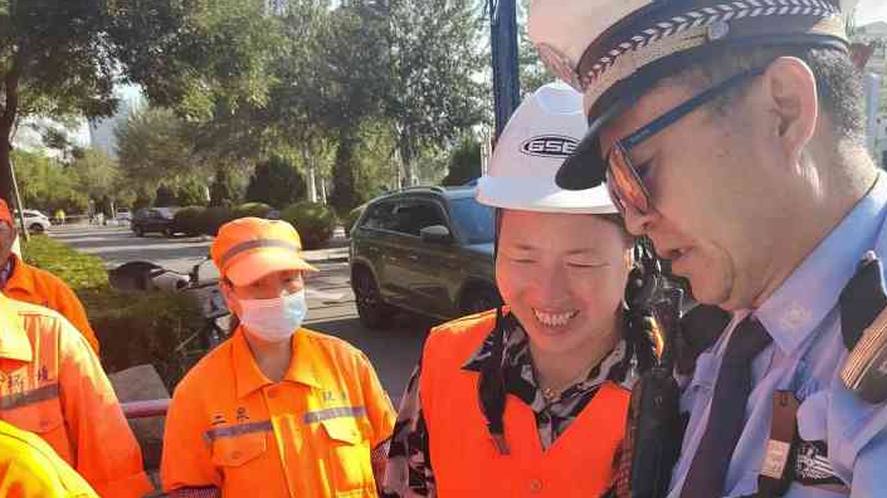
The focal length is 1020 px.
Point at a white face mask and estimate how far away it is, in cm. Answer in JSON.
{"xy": [274, 316], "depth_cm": 207.0}
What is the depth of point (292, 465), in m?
1.923
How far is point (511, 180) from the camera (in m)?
1.490
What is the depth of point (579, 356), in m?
1.541
